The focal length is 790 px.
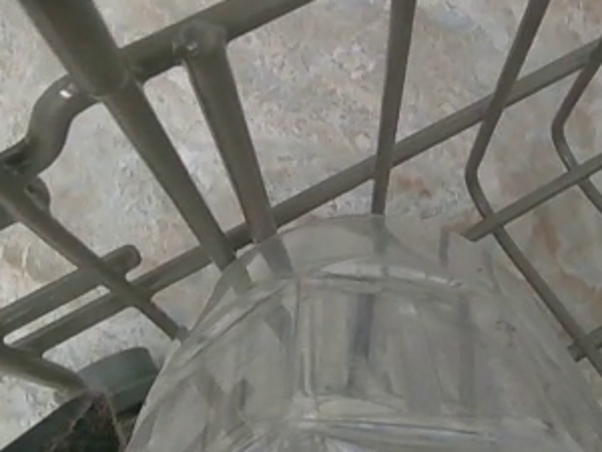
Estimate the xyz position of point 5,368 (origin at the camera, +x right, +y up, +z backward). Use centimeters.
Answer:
(-5.3, -2.5, -14.9)

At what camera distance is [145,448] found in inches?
3.77

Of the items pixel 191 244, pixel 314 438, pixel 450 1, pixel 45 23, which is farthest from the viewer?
pixel 450 1

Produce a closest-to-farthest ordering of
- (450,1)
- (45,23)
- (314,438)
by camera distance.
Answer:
(45,23) → (314,438) → (450,1)

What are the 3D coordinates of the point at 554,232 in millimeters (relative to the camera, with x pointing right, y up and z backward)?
(81, -2, -247)

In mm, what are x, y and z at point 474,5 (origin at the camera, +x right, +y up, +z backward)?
(62, 79, -273)

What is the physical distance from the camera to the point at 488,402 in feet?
0.296

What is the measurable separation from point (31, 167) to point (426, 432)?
57mm

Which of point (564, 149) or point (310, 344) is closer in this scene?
point (310, 344)

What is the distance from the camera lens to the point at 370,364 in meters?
0.095

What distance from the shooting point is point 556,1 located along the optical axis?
272 mm

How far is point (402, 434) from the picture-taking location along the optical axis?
84mm

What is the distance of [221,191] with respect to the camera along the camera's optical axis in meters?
0.255

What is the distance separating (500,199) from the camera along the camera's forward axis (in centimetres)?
25.1

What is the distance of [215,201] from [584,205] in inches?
4.68

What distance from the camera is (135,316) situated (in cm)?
24.3

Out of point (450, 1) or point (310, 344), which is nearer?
point (310, 344)

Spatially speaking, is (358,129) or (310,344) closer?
(310,344)

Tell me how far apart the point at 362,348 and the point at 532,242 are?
163mm

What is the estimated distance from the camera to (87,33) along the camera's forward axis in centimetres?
6.4

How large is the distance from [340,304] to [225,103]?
0.031 metres

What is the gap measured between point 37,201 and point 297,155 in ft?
0.506

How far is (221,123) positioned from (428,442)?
48mm
